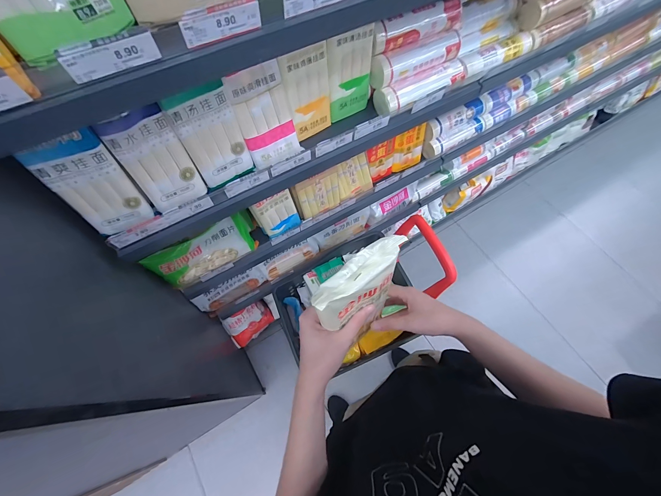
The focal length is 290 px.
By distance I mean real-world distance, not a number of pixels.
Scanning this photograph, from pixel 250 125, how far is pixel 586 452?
2.227 ft

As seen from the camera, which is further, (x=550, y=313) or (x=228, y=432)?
(x=550, y=313)

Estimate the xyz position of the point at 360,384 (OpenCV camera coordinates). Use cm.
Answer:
(15.4, 69.4, 149.2)

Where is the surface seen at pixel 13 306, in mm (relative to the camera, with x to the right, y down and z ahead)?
(-384, 71, 356)

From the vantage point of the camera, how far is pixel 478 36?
833 mm

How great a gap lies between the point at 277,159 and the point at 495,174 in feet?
4.926

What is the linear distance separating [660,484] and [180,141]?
731mm

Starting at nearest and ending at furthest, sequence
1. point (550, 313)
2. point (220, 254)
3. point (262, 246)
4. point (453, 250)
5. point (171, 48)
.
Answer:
point (171, 48) < point (220, 254) < point (262, 246) < point (550, 313) < point (453, 250)

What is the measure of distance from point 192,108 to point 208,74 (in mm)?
63

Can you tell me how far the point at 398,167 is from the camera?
1059 mm

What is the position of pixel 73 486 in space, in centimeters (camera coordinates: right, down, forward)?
(-98.8, 91.6, 113.0)

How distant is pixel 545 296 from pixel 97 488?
7.545 ft

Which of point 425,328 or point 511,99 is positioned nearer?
point 425,328

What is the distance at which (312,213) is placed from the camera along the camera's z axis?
93.7cm

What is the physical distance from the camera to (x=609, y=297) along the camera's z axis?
1604 mm

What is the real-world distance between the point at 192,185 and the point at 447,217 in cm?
159.2

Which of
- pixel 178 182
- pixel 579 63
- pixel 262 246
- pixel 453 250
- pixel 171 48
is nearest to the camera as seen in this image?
pixel 171 48

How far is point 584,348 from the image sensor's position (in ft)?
4.988

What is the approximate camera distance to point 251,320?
1358 millimetres

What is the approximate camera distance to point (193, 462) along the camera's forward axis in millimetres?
1332

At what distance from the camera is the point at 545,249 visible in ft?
5.503

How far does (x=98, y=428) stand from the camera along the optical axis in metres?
1.198

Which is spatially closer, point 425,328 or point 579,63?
point 425,328
